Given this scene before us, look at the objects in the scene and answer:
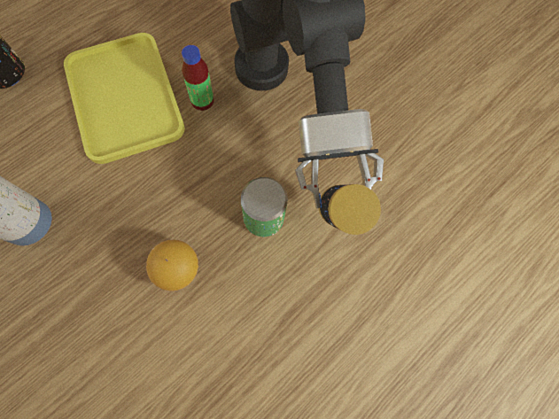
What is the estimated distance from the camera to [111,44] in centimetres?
79.8

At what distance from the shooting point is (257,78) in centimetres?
76.3

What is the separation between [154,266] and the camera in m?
0.604

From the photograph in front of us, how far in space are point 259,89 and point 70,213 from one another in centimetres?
43.3

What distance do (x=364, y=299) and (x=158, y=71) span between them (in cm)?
60.7

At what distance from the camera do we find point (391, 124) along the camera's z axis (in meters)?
0.784

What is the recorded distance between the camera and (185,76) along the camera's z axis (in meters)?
0.680

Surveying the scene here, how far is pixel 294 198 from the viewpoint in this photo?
0.727 metres

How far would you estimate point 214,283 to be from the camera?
0.672 meters

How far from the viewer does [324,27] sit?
0.528 meters

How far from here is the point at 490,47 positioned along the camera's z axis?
2.799ft

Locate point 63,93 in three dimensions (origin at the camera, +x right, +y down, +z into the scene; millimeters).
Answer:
(-442, -237, 774)

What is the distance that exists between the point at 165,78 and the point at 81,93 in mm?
173

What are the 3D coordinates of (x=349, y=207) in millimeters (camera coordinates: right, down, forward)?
(90, -2, 503)

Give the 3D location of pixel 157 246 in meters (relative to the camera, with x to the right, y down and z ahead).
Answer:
(-0.197, 0.061, 0.623)

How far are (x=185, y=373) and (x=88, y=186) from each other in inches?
15.01
